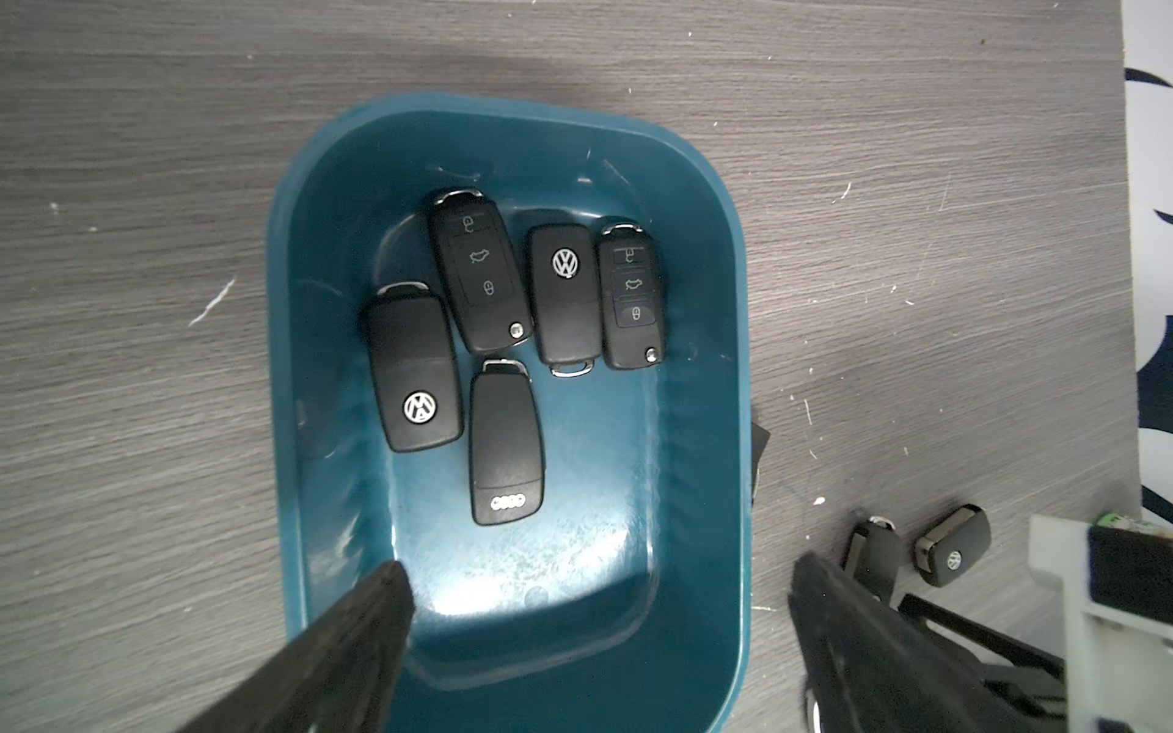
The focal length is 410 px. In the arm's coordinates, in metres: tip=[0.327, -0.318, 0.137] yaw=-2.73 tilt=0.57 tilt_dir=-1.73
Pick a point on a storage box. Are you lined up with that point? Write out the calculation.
Storage box: at (690, 266)
Going straight down, the gripper lands at: (526, 475)
Offset right in the picture ~ 0.071 m
Offset up in the picture ~ 0.088 m
Picture right, in the arm's axes = (cos(yaw), sin(yaw)) = (cos(-2.73), sin(-2.73)) = (-0.916, -0.400)
Picture up, in the arm's axes = (-sin(yaw), cos(yaw)) = (0.400, -0.916)
Move = offset right * picture right + offset up * picture up = 0.071 * (-0.916, -0.400) + 0.088 * (0.400, -0.916) = (-0.030, -0.109) m
Goal = tip + move = (0.327, -0.318) + (-0.030, -0.109) = (0.297, -0.427) m
Distance to move = sqrt((-0.030)**2 + (-0.109)**2) = 0.113 m
Lined up (within 0.02 m)? 0.113 >= 0.02, so no
